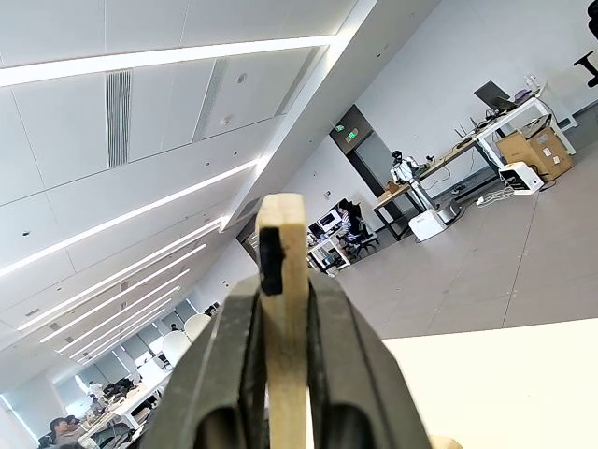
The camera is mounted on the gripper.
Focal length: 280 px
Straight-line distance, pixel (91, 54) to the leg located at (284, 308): 2273 millimetres.
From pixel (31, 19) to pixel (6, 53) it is 223 millimetres.
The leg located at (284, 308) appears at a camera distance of 78 millimetres.
